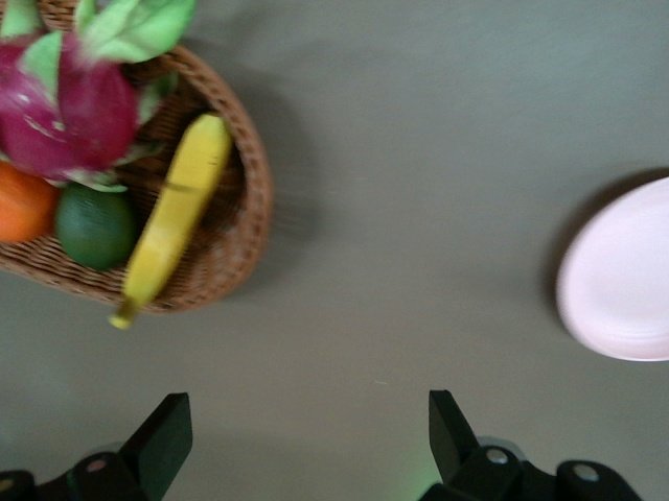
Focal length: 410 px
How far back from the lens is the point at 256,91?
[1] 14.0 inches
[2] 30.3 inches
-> [1]
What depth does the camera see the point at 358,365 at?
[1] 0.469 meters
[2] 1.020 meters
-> [1]
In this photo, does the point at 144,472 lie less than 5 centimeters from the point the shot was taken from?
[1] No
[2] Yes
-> [1]
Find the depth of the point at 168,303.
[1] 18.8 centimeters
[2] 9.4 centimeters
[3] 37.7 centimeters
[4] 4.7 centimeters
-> [3]
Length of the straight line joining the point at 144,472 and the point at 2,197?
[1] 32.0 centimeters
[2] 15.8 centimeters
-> [1]
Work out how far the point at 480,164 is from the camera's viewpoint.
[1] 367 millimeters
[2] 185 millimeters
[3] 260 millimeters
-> [1]
